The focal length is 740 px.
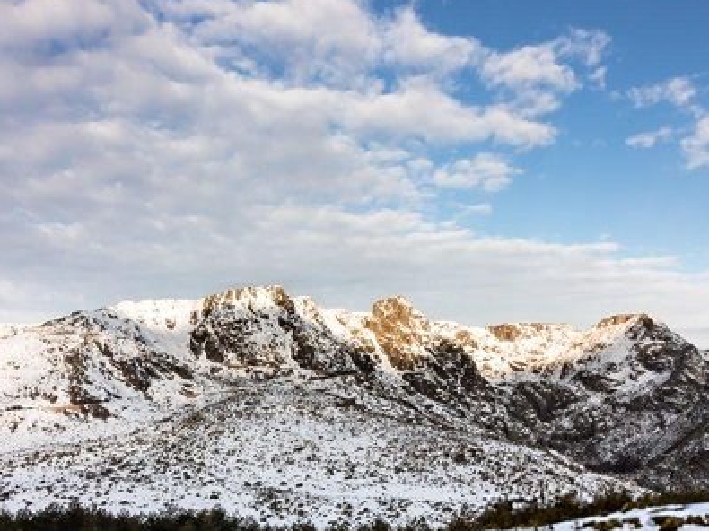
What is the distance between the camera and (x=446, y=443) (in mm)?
73175

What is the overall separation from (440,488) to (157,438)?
2703 cm

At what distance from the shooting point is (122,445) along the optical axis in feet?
204

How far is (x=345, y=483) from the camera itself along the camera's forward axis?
52992 mm

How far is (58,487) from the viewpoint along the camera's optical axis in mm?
46512

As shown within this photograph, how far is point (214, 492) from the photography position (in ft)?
152

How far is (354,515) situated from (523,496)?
18448 millimetres

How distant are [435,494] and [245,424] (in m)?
26.5

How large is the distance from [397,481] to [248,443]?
603 inches

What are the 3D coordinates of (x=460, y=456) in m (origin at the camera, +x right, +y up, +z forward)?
(9.83, -17.93, 67.28)

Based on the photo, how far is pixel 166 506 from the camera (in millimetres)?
40483

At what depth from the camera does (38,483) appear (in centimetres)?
4818

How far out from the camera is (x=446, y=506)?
1697 inches

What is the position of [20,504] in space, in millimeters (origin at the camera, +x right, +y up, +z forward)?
(-18468, -13314, 39370)

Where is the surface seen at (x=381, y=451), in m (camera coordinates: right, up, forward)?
(2.47, -17.27, 66.65)

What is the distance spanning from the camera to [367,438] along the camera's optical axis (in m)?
71.3
